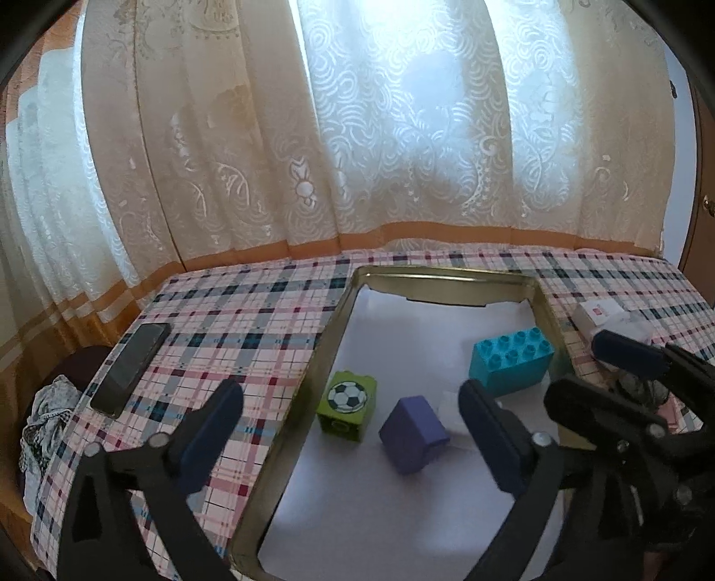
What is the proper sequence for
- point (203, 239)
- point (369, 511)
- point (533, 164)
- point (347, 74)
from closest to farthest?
point (369, 511)
point (347, 74)
point (533, 164)
point (203, 239)

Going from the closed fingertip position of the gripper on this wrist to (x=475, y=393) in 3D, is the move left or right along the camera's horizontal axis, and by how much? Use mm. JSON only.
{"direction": "right", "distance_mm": 48}

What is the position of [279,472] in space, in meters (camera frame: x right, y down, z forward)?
(-0.044, 0.105, 0.145)

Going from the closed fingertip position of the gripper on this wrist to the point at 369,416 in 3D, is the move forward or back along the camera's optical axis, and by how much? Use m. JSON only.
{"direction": "forward", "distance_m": 0.053}

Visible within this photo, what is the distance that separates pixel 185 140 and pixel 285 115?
173mm

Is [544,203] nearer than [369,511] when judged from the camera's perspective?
No

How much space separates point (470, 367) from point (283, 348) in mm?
185

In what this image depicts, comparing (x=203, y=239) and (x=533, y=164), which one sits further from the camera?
(x=203, y=239)

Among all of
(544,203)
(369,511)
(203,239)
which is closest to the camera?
(369,511)

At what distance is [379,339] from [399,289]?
7.2 centimetres

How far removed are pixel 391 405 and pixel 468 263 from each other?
0.26 metres

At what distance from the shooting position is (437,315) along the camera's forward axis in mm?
279

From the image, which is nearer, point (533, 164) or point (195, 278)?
point (533, 164)

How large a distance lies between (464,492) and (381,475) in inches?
2.29

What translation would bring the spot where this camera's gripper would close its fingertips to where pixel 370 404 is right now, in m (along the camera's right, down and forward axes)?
(0.015, 0.034, 0.052)

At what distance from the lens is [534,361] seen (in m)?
0.17

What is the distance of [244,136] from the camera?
31.6 centimetres

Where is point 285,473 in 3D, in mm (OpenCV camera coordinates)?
(-42, 111, 154)

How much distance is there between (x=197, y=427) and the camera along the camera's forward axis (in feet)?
0.23

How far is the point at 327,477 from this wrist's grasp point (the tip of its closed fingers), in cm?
8.8

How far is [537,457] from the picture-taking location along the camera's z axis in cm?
5.7

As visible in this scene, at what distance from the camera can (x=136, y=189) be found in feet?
1.12

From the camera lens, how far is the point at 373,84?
28.0 cm

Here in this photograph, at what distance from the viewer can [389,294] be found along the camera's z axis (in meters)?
0.30

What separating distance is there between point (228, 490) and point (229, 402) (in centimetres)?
13.4

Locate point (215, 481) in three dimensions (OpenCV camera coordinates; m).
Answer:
(-0.106, 0.139, 0.164)

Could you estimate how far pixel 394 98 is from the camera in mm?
299
